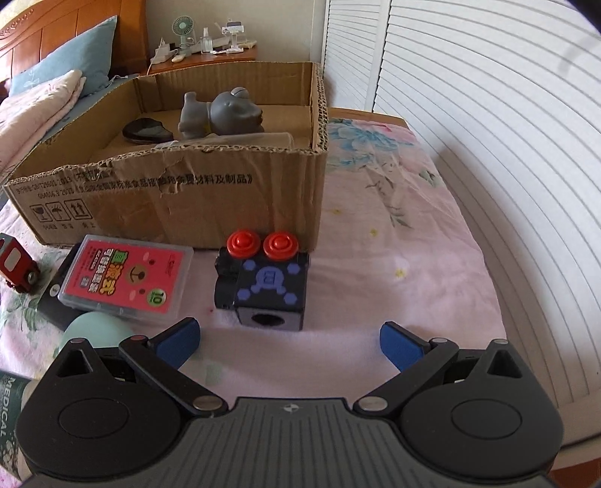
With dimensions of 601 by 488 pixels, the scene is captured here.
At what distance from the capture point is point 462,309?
15.2 centimetres

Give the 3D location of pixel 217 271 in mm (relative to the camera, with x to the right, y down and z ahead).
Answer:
(-40, 7, 150)

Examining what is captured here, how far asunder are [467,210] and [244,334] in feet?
1.228

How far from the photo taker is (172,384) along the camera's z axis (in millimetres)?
61

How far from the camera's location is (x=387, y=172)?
245mm

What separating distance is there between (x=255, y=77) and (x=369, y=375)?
0.336 m

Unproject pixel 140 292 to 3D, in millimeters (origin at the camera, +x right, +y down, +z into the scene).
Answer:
(-89, 21, 148)

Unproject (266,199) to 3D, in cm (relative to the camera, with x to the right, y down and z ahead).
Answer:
(-1.3, -3.0, 14.4)

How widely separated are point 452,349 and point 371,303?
8.0 cm

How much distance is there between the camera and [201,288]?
16.6cm

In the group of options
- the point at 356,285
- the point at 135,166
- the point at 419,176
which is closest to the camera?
the point at 135,166

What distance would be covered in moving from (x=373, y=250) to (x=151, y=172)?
14.6 centimetres

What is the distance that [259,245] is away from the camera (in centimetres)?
15.5

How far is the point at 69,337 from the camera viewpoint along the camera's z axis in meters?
0.119

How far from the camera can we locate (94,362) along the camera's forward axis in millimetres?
64

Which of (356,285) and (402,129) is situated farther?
(402,129)

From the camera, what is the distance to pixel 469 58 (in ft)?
0.874

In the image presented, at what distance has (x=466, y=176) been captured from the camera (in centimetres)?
34.7

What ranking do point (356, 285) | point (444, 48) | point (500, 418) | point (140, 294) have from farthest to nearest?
point (444, 48), point (356, 285), point (140, 294), point (500, 418)

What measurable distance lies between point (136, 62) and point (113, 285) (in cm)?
126.1

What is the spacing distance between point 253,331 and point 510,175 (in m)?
0.344

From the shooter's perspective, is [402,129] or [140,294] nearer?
[140,294]

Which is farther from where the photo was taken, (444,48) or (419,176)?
(444,48)
